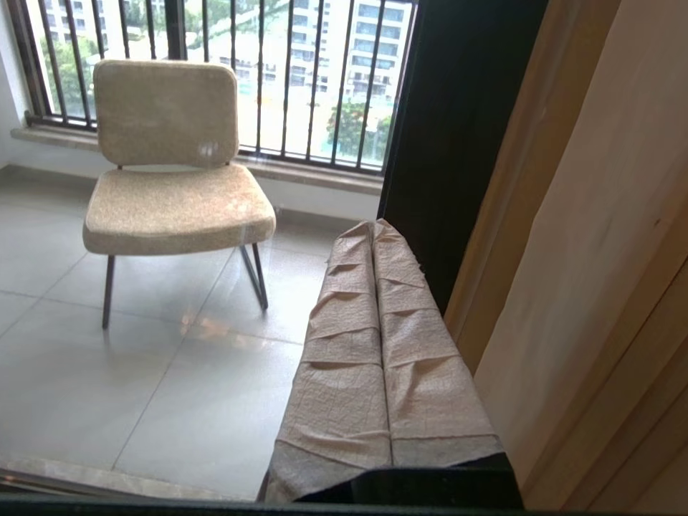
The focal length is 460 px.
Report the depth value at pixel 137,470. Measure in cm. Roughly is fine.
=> 124 cm
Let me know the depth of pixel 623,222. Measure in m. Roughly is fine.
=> 0.31 m
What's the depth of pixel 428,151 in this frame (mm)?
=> 563 mm
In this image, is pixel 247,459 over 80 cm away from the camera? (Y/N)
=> Y
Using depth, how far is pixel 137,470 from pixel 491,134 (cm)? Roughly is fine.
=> 124 cm
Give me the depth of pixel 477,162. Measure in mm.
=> 559 mm
